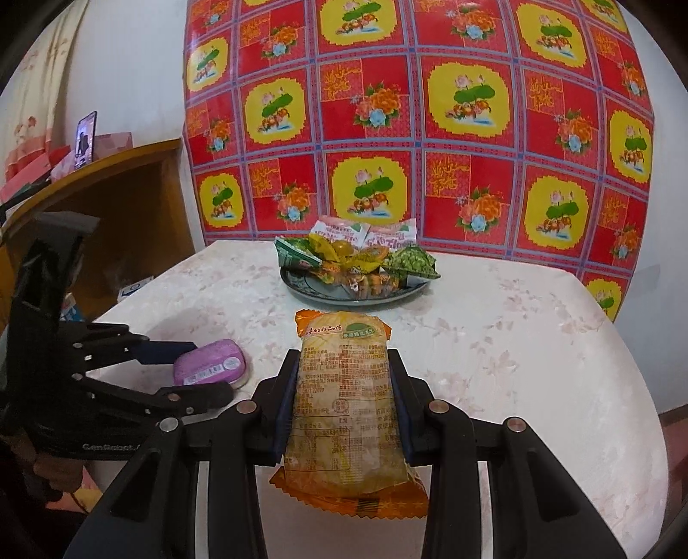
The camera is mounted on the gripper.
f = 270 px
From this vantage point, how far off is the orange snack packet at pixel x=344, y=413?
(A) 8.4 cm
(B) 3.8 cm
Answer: (A) 8.4 cm
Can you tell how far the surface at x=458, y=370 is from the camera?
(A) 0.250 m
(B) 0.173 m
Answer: (B) 0.173 m
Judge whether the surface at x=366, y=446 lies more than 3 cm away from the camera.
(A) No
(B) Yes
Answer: (B) Yes
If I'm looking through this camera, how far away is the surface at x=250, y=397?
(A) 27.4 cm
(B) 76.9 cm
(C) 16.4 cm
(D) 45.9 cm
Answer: (C) 16.4 cm
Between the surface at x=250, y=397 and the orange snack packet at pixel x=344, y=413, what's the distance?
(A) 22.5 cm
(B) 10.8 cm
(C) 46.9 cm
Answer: (B) 10.8 cm
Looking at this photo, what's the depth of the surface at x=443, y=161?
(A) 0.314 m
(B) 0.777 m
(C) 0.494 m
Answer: (A) 0.314 m
